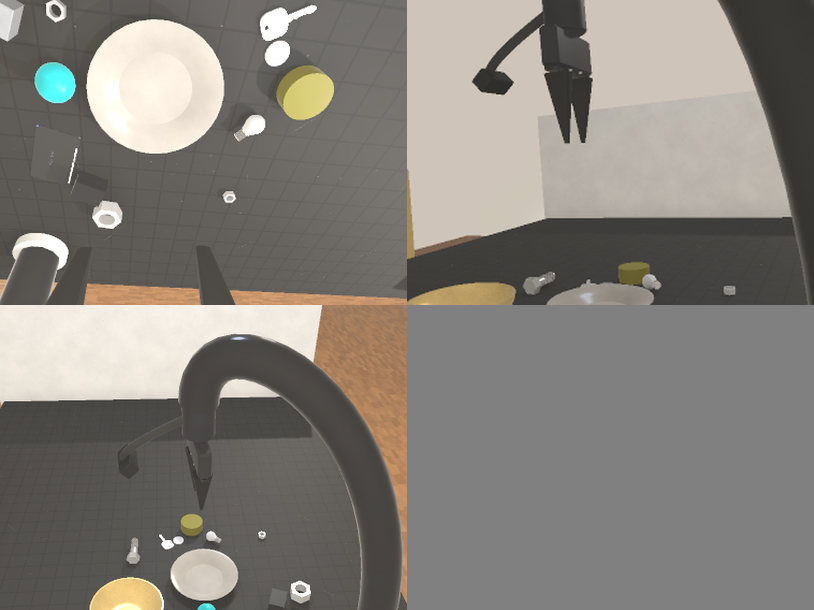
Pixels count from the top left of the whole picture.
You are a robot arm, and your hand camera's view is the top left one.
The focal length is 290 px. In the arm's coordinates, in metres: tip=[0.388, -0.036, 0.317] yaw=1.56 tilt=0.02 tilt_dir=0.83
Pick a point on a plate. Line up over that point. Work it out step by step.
Plate: pixel (155, 86)
Spot straight below the gripper: (149, 75)
Gap right in the picture ≈ 0.005 m
Gap up in the picture ≈ -0.012 m
Picture right, in the arm's axes = (cos(yaw), sin(yaw)) = (cos(1.56), sin(1.56)) = (0.011, 1.000)
Picture up, in the arm's axes = (-sin(yaw), cos(yaw)) = (-1.000, 0.011)
Move = gap right × picture right + gap up × picture up = 0.005 × (0.011, 1.000) + (-0.012) × (-1.000, 0.011) = (0.012, 0.005) m
Goal = tip + move = (0.388, -0.036) + (0.012, 0.005) = (0.400, -0.031) m
Distance to move = √(0.012² + 0.005²) = 0.013 m
Lined up to begin with (within 0.02 m)? 0.013 < 0.02, so yes
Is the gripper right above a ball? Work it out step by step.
Ball: pixel (55, 82)
Spot straight below the gripper: (149, 75)
Gap right in the picture ≈ -0.092 m
Gap up in the picture ≈ 0.007 m (measured in the arm's xy plane; from this camera angle, the point appears below the landing spot)
Picture right, in the arm's axes = (cos(yaw), sin(yaw)) = (cos(1.56), sin(1.56)) = (0.011, 1.000)
Picture up, in the arm's axes = (-sin(yaw), cos(yaw)) = (-1.000, 0.011)
Move = gap right × picture right + gap up × picture up = -0.092 × (0.011, 1.000) + 0.007 × (-1.000, 0.011) = (-0.008, -0.092) m
Goal = tip + move = (0.388, -0.036) + (-0.008, -0.092) = (0.380, -0.128) m
Distance to move = √((-0.008)² + (-0.092)²) = 0.092 m
Lined up (within 0.02 m)? 0.092 ≥ 0.02, so no
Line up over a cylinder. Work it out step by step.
Cylinder: pixel (305, 92)
Spot straight below the gripper: (149, 75)
Gap right in the picture ≈ 0.166 m
Gap up in the picture ≈ -0.014 m
Picture right, in the arm's axes = (cos(yaw), sin(yaw)) = (cos(1.56), sin(1.56)) = (0.011, 1.000)
Picture up, in the arm's axes = (-sin(yaw), cos(yaw)) = (-1.000, 0.011)
Move = gap right × picture right + gap up × picture up = 0.166 × (0.011, 1.000) + (-0.014) × (-1.000, 0.011) = (0.016, 0.166) m
Goal = tip + move = (0.388, -0.036) + (0.016, 0.166) = (0.404, 0.130) m
Distance to move = √(0.016² + 0.166²) = 0.167 m
Lined up to begin with (within 0.02 m)? 0.167 ≥ 0.02, so no
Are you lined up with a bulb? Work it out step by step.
Bulb: pixel (251, 127)
Spot straight below the gripper: (149, 75)
Gap right in the picture ≈ 0.118 m
Gap up in the picture ≈ -0.056 m
Picture right, in the arm's axes = (cos(yaw), sin(yaw)) = (cos(1.56), sin(1.56)) = (0.011, 1.000)
Picture up, in the arm's axes = (-sin(yaw), cos(yaw)) = (-1.000, 0.011)
Move = gap right × picture right + gap up × picture up = 0.118 × (0.011, 1.000) + (-0.056) × (-1.000, 0.011) = (0.057, 0.117) m
Goal = tip + move = (0.388, -0.036) + (0.057, 0.117) = (0.445, 0.081) m
Distance to move = √(0.057² + 0.117²) = 0.130 m
Lined up (within 0.02 m)? 0.130 ≥ 0.02, so no
